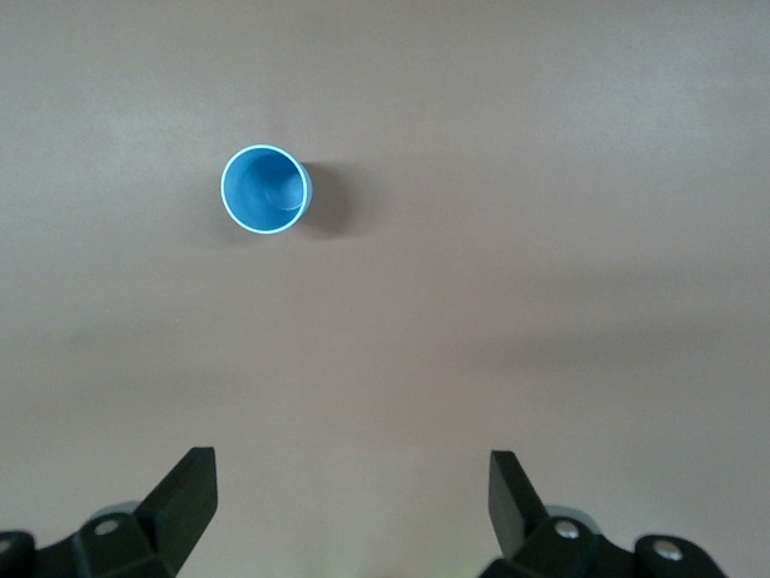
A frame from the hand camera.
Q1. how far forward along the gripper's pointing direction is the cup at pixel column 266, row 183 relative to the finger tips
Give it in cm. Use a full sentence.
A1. Along the tool axis, the cup at pixel column 266, row 183 sits beyond the tool tip by 36.9 centimeters.

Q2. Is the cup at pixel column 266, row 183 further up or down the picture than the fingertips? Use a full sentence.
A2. The cup at pixel column 266, row 183 is further up in the picture.

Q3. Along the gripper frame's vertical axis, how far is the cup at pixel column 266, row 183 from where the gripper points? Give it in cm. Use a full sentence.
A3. The up/down offset of the cup at pixel column 266, row 183 from the tool axis, in the gripper's own frame, is 13.6 centimeters up.

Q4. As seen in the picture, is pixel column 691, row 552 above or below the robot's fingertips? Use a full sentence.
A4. Pixel column 691, row 552 appears below the robot's fingertips in the picture.

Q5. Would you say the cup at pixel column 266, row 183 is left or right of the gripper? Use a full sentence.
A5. To center on the cup at pixel column 266, row 183, the arm must translate left.

